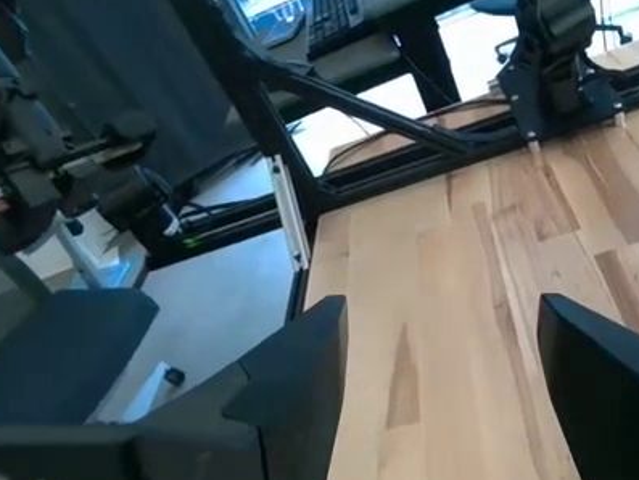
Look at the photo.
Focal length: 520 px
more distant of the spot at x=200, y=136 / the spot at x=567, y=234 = the spot at x=200, y=136
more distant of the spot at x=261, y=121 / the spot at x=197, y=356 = the spot at x=197, y=356
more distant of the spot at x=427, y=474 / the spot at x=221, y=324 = the spot at x=221, y=324
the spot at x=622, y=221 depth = 48 cm
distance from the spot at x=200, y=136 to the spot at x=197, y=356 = 162 cm
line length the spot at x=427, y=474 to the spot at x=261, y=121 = 47 cm
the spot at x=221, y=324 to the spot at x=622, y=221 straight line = 187 cm
